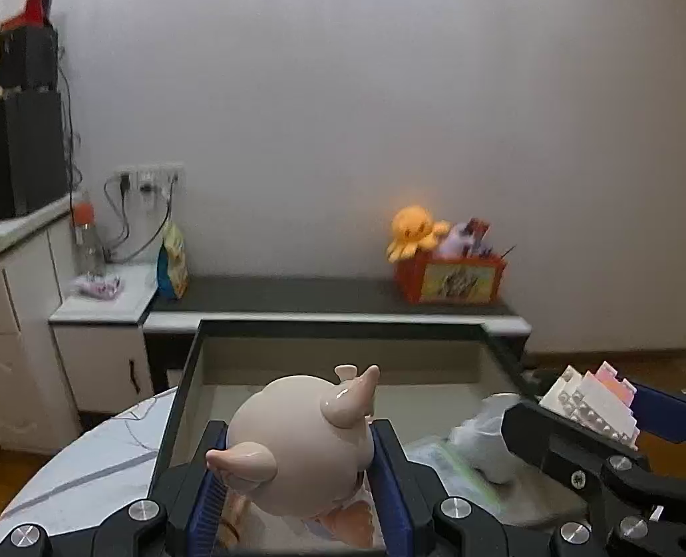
**Question:** I'm trying to tell which is farther from the camera, the beige pig-headed doll at pixel (304, 443) or the spot at (398, 77).
**Answer:** spot at (398, 77)

**Question:** Does the round table at pixel (91, 474) lie farther from the camera than the dark-rimmed open box at pixel (343, 328)? (yes/no)
**Answer:** no

**Question:** Tell me how far into the scene the white plastic bag at pixel (488, 436) sits, measured from the camera. Give it in centimeters. Leave out the unit.
**Answer:** 25.3

**Question:** Work out how far the spot at (576, 232) is from the camera's viewpoint. Give it in centimeters. Leave out the unit.
**Answer:** 147.2

